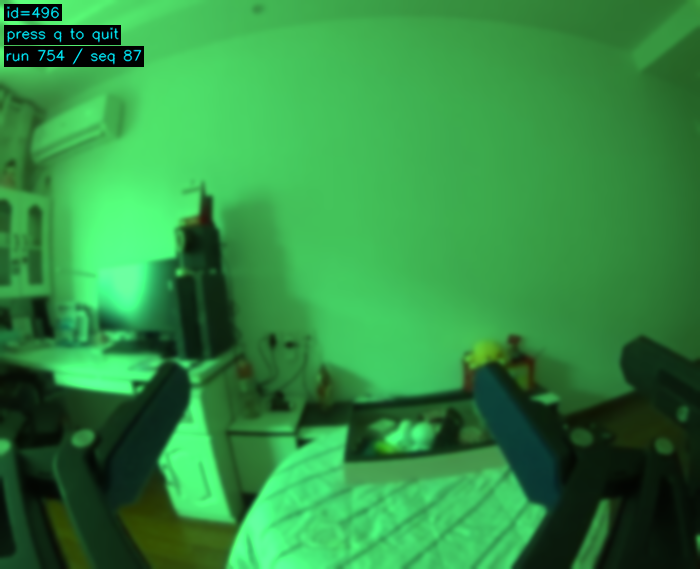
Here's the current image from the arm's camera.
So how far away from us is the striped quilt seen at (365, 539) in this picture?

0.36 m.

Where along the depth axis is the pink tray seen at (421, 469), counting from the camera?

0.49 m.

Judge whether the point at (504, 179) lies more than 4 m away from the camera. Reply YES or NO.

NO.

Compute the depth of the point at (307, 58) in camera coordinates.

1.65 m.

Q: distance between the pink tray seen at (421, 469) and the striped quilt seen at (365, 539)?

0.17 m.

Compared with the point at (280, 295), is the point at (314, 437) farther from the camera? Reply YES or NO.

NO.

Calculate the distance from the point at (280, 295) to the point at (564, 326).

1.56 m.

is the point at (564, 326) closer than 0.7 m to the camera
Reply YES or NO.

NO.

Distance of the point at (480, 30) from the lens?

1.63 m.

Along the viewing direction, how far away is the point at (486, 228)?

1.65 m.

